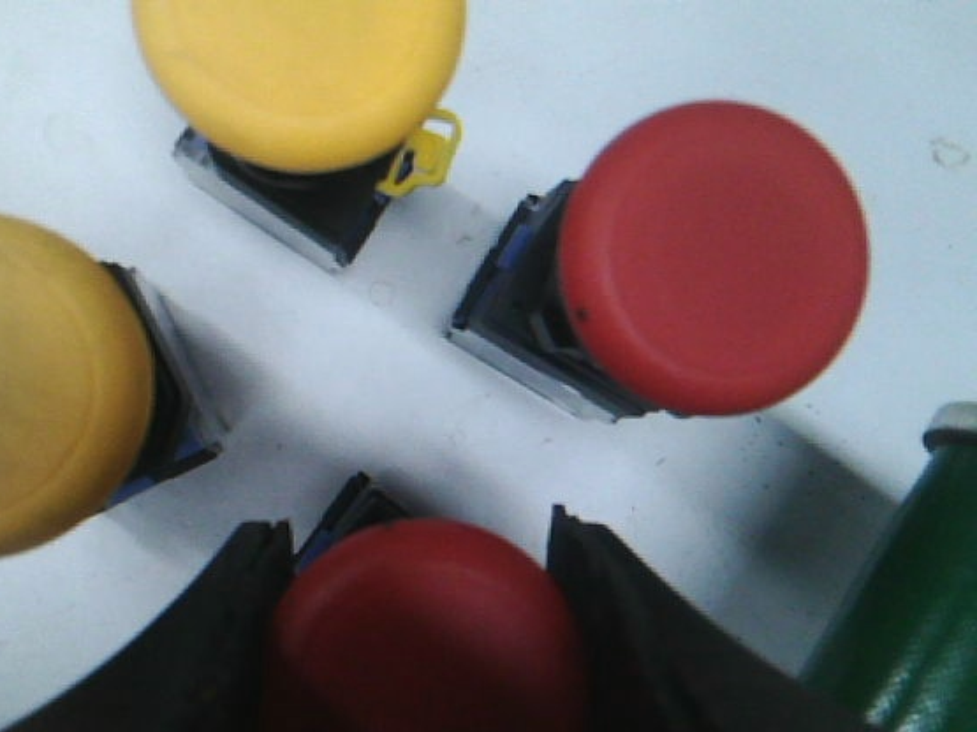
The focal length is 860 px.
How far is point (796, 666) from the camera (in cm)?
18.2
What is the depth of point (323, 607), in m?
0.099
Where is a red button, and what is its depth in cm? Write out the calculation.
Location: (713, 241)
Edges: (713, 102), (713, 412)
Size in pixels = 412 - 102 = 310 px
Physical size ≈ 3.7 cm
Depth = focal length × physical size / size in pixels = 860 × 3.7 / 310 = 10.3 cm
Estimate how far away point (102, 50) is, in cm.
16.9
